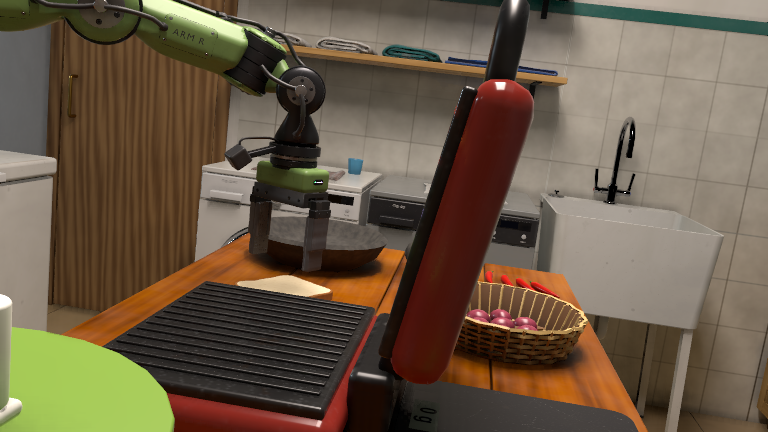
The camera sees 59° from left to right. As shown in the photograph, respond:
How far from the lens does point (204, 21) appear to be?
0.848m

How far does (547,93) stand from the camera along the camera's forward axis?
9.382 ft

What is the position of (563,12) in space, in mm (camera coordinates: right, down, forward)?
(733, -831, 2801)

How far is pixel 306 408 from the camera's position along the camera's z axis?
0.517 meters

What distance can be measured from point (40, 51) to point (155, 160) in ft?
2.244

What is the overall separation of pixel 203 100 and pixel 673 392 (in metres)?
2.247

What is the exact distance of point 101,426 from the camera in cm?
28.2

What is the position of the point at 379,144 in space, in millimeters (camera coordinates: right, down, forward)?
(-20, -311, 2983)

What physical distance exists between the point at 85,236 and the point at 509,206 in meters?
2.025

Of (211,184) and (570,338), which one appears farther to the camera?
(211,184)

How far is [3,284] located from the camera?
2073 millimetres

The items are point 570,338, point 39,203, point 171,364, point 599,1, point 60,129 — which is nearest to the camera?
point 171,364

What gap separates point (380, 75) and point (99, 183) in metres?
1.405

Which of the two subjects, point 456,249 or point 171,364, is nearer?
point 456,249

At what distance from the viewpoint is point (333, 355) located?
623mm

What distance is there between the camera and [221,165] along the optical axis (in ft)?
8.467

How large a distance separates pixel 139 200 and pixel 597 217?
203.8 centimetres

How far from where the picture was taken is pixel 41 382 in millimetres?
313

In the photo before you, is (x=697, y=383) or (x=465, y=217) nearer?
(x=465, y=217)

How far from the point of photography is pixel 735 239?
285.1cm

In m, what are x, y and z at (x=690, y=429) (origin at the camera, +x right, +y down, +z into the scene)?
(1.253, 0.873, 2.804)

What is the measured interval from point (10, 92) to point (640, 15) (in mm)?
2627

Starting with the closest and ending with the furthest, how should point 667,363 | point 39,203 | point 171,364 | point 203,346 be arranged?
point 171,364 < point 203,346 < point 39,203 < point 667,363
